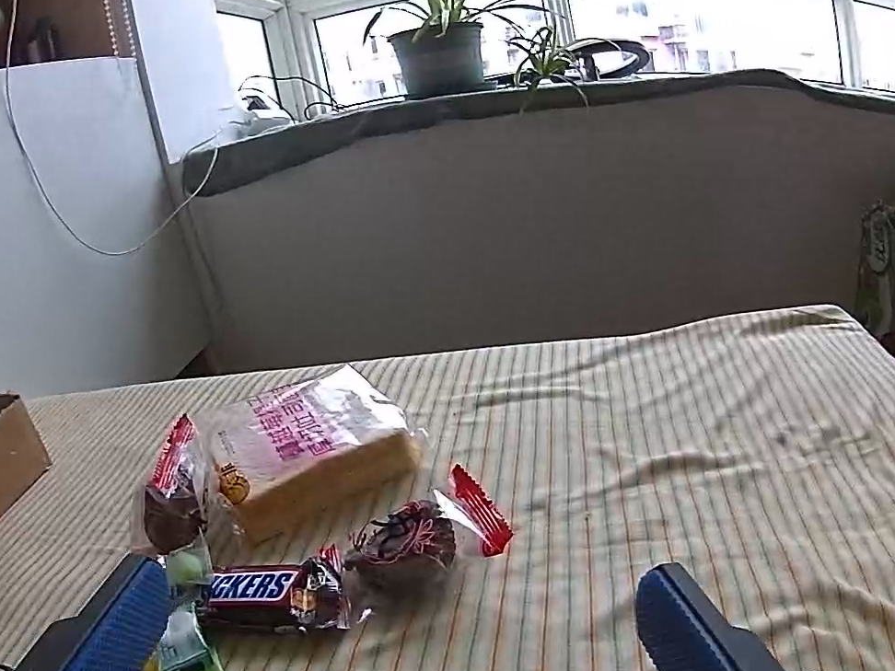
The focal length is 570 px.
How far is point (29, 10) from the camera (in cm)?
63.4
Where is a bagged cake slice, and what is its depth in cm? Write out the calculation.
Position in the image: (290, 449)
Opposite edges: (219, 485), (395, 404)
Apparent size = sqrt((395 - 219)^2 + (485 - 404)^2) = 194 px
Physical size: about 10.6 cm
Distance = focal length * physical size / apparent size = 570 * 10.6 / 194 = 31.1 cm
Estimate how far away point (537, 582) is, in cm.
22.7
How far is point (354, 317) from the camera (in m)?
0.871
